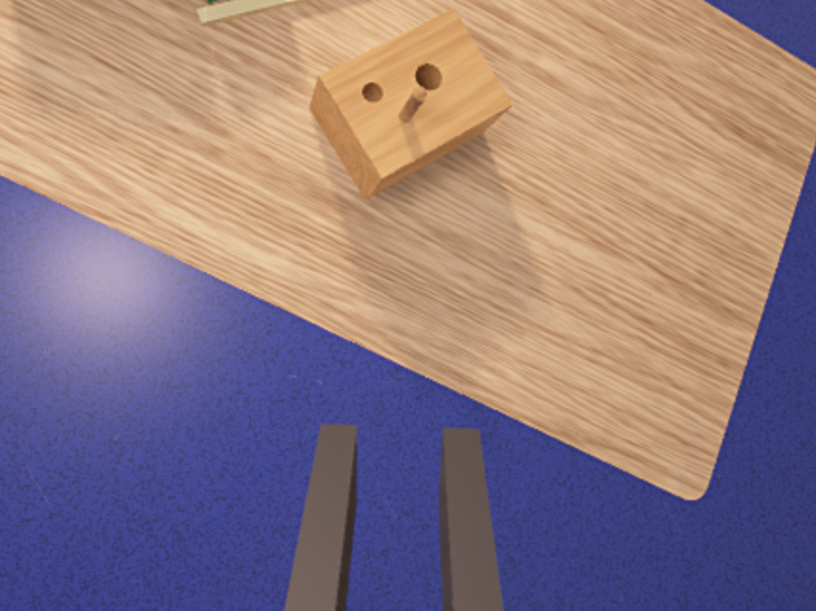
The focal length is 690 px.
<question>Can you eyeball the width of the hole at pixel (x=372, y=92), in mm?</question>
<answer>14</answer>
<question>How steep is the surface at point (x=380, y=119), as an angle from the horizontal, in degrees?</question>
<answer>0</answer>
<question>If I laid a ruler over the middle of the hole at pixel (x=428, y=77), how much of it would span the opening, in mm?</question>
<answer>20</answer>
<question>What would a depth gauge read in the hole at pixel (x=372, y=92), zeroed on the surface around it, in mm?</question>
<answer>17</answer>
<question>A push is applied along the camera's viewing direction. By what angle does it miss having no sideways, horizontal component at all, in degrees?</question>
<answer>15</answer>
